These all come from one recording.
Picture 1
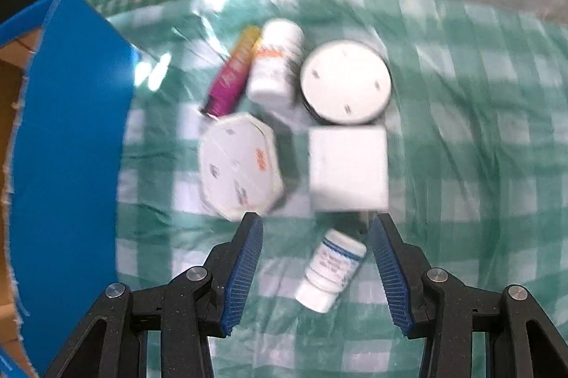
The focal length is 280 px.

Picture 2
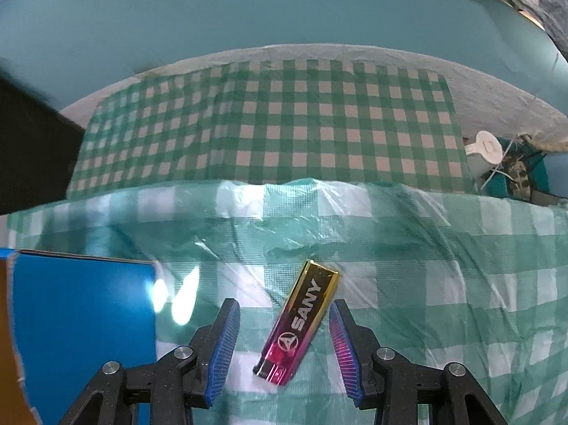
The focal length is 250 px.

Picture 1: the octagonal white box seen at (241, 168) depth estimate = 171 mm
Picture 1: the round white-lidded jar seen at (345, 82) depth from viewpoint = 173 mm
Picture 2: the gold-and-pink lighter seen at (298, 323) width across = 22 mm
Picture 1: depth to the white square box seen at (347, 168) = 164 mm
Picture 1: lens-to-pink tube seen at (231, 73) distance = 194 mm
